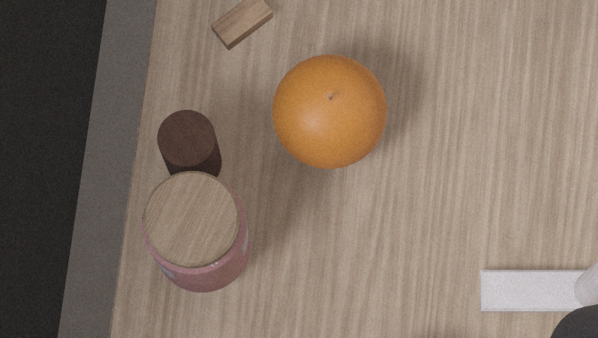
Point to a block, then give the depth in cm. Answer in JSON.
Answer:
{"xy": [241, 22], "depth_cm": 124.3}

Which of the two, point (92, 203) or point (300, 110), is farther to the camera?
point (92, 203)

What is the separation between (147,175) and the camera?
1.236 metres

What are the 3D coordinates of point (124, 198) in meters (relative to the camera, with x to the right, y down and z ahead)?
(-0.216, 0.036, 2.074)

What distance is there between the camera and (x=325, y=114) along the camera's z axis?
45.94 inches

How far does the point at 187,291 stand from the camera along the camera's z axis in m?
1.218

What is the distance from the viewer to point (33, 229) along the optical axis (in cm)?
180.3

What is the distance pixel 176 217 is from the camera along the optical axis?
43.58 inches

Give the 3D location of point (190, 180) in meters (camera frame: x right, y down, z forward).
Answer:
(-0.072, 0.008, 1.112)

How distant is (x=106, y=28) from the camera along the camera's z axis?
6.951ft

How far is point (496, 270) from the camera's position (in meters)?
1.209

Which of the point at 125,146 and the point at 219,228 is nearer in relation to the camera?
the point at 219,228

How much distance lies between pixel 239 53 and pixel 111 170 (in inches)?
33.57

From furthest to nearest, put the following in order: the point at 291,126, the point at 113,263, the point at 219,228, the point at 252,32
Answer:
1. the point at 113,263
2. the point at 252,32
3. the point at 291,126
4. the point at 219,228

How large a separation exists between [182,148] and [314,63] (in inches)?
4.44

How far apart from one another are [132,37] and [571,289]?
1.029 metres

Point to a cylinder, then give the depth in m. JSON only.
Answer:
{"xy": [189, 144], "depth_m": 1.156}

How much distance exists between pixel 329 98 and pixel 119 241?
94.4cm

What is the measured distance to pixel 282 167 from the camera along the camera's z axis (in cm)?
123.6
